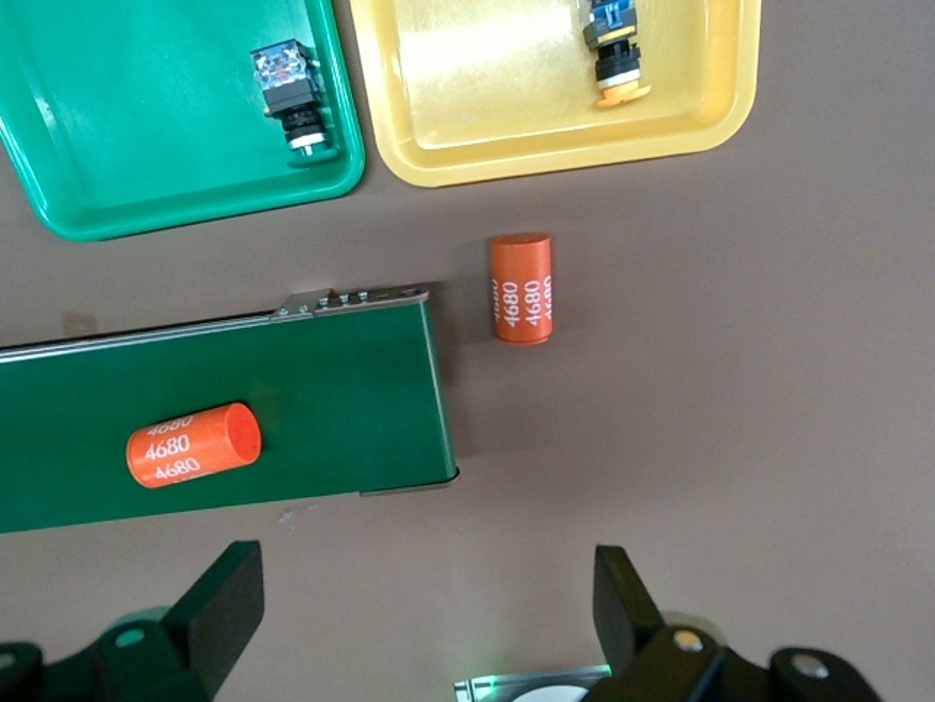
Should the TCP slide left or right to align with the green tray at (339, 380)?
left

Should the TCP slide left or right to align with the yellow tray at (482, 88)?
right

From the camera, how far is the green tray at (339, 380)? Measure in millimeters.
424

